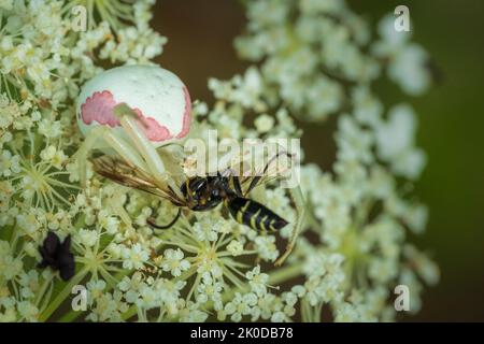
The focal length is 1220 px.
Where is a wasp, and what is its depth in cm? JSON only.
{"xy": [200, 194], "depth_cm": 7.7}
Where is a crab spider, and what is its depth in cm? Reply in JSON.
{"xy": [134, 119], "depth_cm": 7.7}
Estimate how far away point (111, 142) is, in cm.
7.7
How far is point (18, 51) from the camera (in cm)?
7.9
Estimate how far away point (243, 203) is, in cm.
7.7
